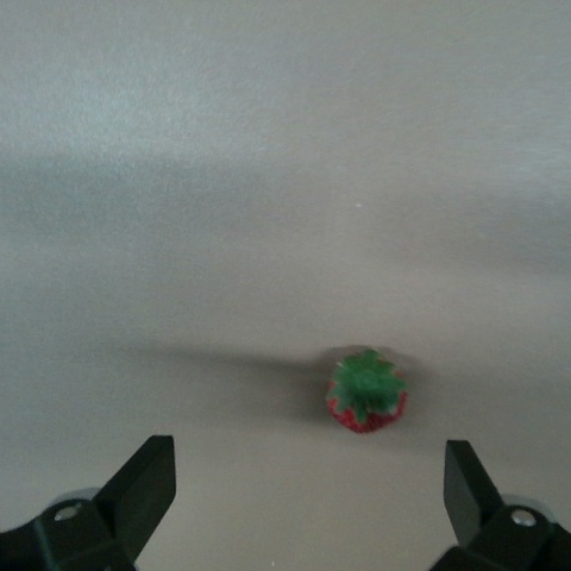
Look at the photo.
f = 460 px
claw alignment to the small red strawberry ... 2.1 centimetres right / 1.7 centimetres up
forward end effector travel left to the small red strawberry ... 2.4 centimetres
